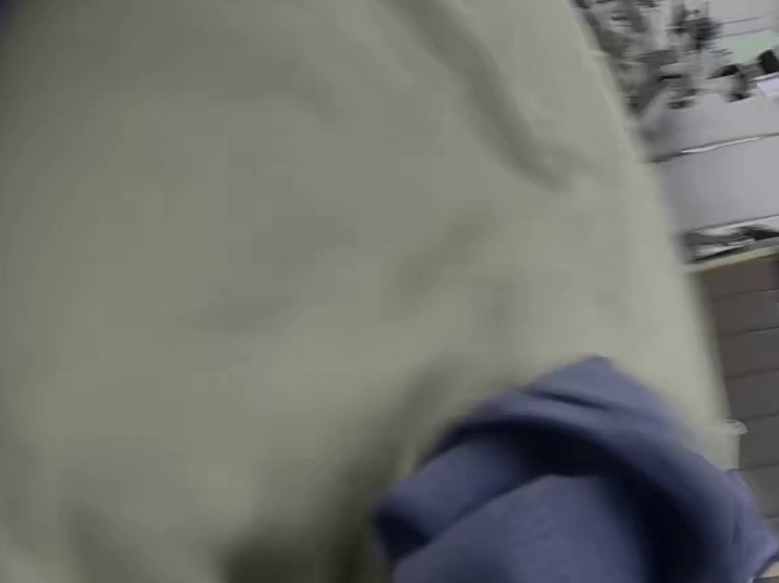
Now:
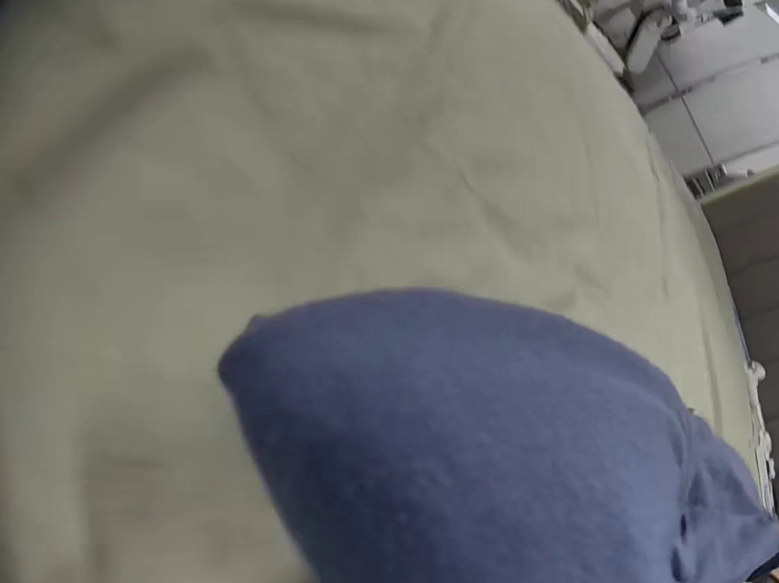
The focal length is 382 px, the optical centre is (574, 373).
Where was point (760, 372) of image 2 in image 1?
[742, 429]
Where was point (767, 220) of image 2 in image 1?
[751, 296]
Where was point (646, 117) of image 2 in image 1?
[645, 173]
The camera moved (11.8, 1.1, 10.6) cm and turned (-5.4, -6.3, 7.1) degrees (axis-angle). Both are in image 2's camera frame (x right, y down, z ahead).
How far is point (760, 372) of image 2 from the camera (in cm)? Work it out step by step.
In image 1: (742, 429)
Lens distortion: too large to triangulate
Depth by eye ≈ 92.5 cm
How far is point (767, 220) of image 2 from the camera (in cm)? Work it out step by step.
In image 1: (751, 296)
Lens distortion: too large to triangulate
Depth by eye ≈ 110.9 cm
